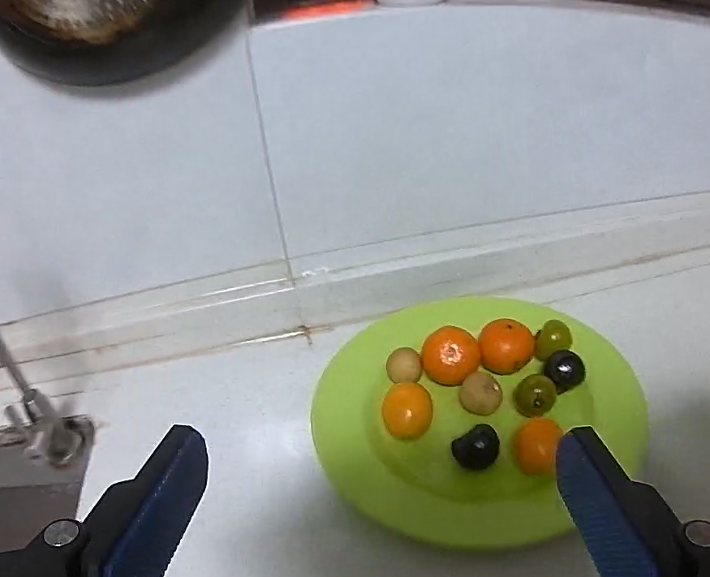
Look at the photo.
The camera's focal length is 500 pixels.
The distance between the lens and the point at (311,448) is 31 cm.
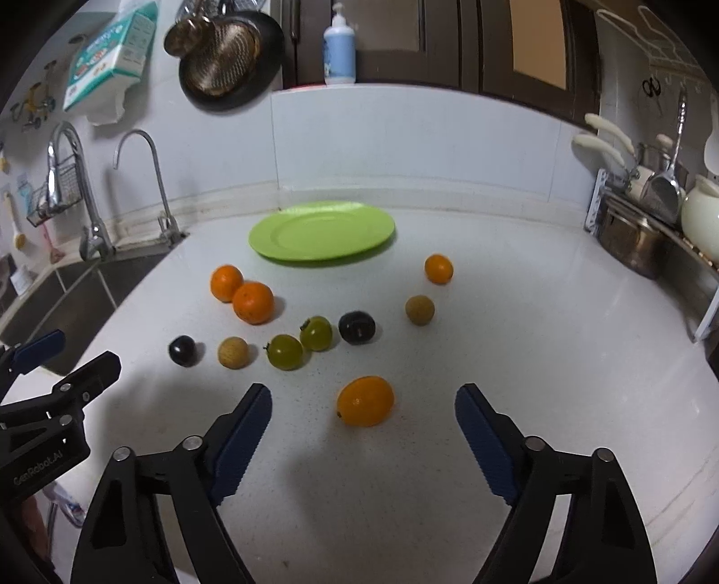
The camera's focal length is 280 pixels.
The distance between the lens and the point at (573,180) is 44 cm.
